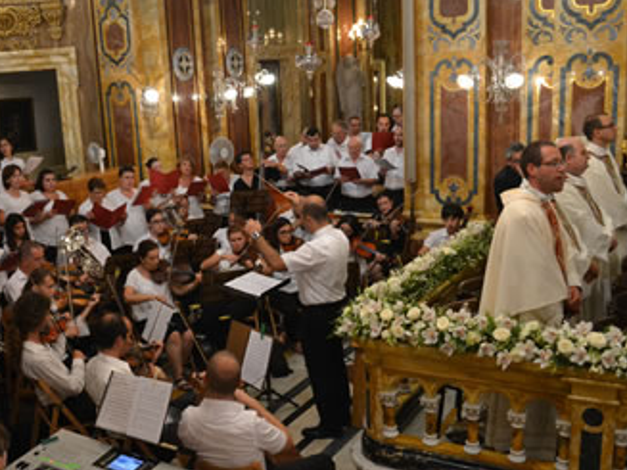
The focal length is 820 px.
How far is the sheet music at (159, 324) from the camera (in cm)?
610.9
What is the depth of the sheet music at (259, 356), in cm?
549.6
